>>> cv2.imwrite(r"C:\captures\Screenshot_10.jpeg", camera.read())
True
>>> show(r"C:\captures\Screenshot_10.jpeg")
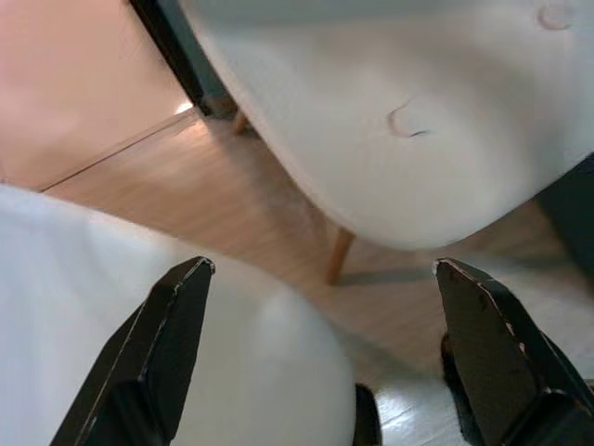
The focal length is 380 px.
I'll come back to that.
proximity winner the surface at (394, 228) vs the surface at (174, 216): The surface at (394, 228).
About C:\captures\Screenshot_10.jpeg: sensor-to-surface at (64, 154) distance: 854 millimetres.
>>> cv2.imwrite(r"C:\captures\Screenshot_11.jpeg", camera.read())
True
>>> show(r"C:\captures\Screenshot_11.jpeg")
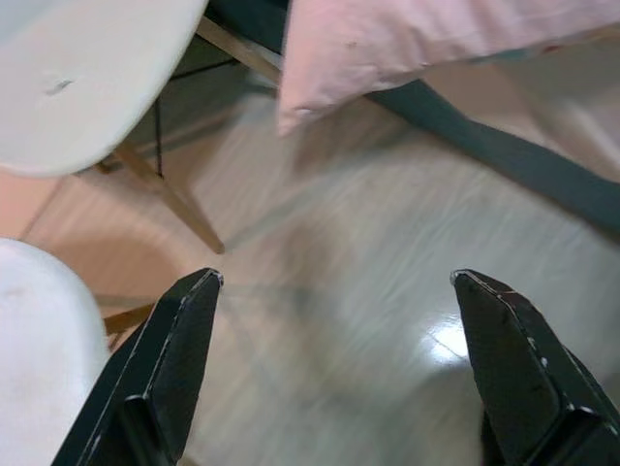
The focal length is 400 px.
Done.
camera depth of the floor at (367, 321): 674 millimetres.
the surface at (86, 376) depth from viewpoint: 353 millimetres.
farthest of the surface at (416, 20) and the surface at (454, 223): The surface at (454, 223).
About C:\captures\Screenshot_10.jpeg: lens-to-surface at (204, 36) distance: 366 millimetres.
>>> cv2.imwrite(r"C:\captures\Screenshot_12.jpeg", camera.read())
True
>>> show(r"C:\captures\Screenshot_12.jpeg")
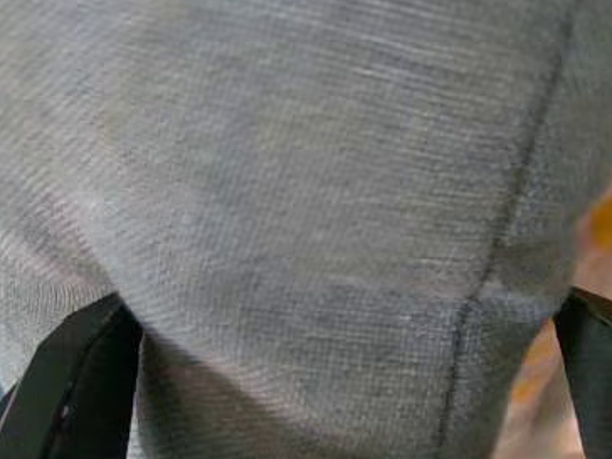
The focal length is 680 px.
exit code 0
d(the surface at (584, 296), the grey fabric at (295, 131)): 54 millimetres.
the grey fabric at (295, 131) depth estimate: 72 millimetres.
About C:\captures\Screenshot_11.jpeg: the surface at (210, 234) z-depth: 742 millimetres.
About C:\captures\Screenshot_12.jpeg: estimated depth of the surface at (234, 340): 85 millimetres.
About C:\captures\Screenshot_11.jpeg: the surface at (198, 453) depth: 693 millimetres.
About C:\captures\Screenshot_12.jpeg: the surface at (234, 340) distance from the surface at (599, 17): 54 millimetres.
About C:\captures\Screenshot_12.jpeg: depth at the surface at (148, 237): 85 millimetres.
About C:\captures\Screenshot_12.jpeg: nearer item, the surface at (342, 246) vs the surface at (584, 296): The surface at (342, 246).
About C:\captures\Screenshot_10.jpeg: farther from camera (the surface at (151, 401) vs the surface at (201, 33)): The surface at (201, 33).
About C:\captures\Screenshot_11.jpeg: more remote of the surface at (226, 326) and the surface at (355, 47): The surface at (226, 326).
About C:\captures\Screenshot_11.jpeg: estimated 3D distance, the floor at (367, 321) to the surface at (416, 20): 498 millimetres.
